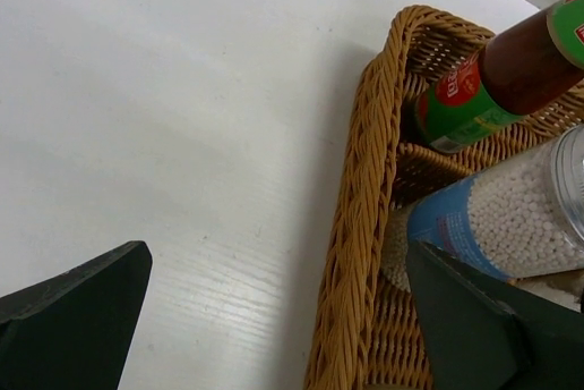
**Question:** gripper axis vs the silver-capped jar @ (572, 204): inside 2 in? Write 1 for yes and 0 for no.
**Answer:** 0

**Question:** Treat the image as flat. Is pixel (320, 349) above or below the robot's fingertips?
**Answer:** below

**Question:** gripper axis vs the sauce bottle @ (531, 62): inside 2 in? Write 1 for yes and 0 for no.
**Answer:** 0

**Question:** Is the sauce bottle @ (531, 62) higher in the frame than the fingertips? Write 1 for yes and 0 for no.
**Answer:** 1

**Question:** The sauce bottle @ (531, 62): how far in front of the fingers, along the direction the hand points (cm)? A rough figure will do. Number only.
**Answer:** 13

